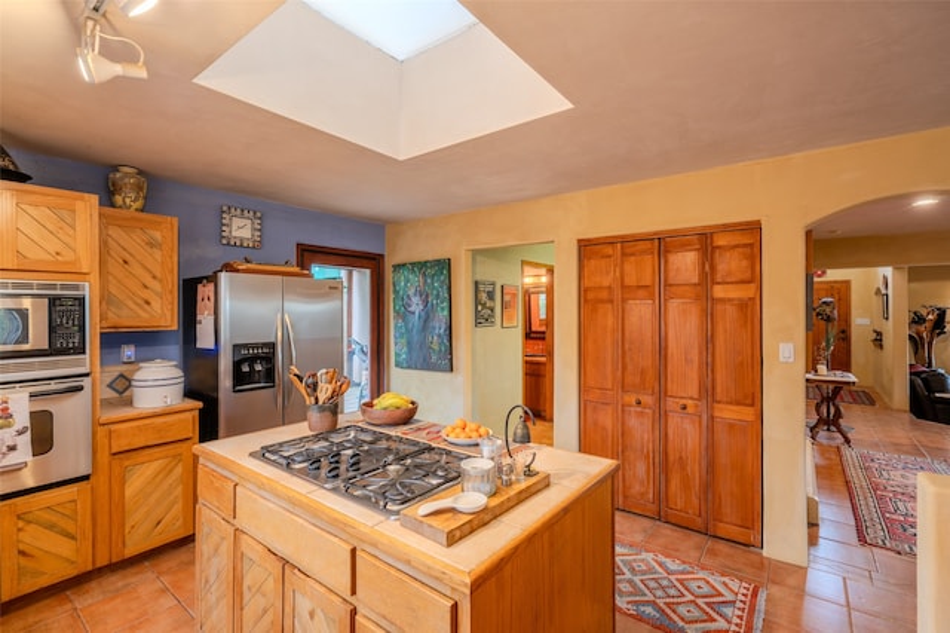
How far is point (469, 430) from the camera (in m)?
1.912
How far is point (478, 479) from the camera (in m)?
1.336
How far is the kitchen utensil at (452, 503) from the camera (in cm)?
122.6
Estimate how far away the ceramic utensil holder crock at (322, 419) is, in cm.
212.2
